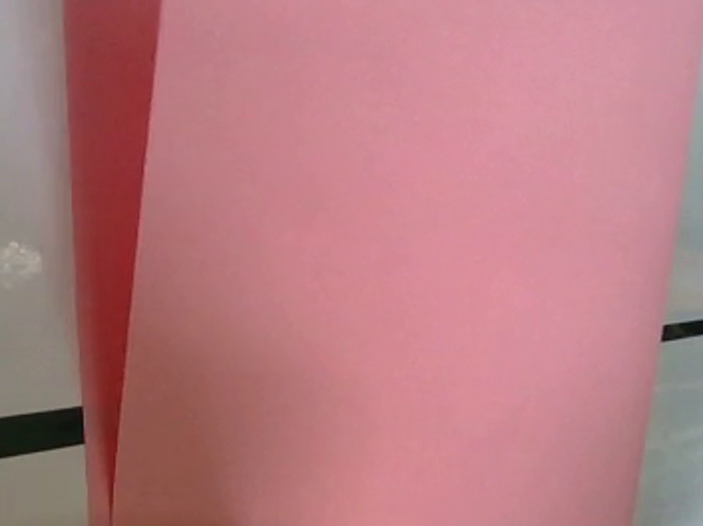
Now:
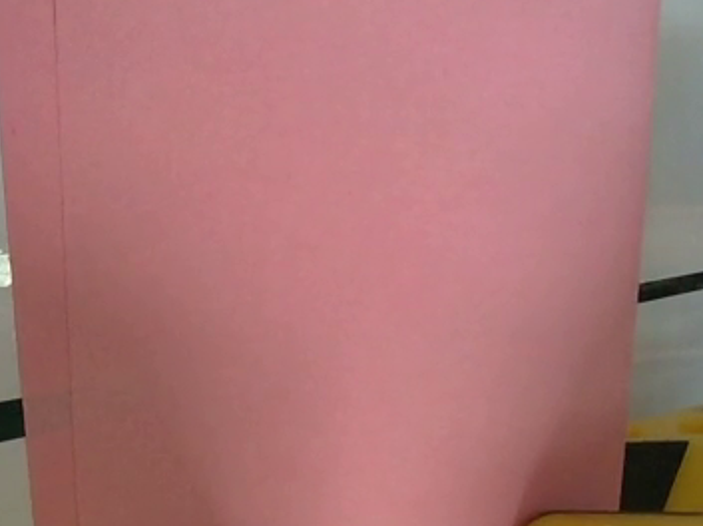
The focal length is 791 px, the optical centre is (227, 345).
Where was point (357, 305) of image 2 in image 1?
[523, 323]
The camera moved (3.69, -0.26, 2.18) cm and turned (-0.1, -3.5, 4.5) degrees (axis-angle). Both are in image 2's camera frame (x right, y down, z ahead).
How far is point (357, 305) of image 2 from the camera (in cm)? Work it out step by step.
In image 1: (523, 323)
Lens distortion: small
Corrected for the turn = (523, 323) rotated by (0.1, 3.5, -4.5) degrees = (577, 295)
Shift in x = 577 - 357 = 220 px
Pixels from centre = 577 - 227 = 350 px
Depth = (focal length * move right - pixels from centre * move ahead) / shift = (791 * 3.69 - 350 * 2.18) / 220 = (2918.79 - 763) / 220 = 2155.79 / 220 = 9.8 cm
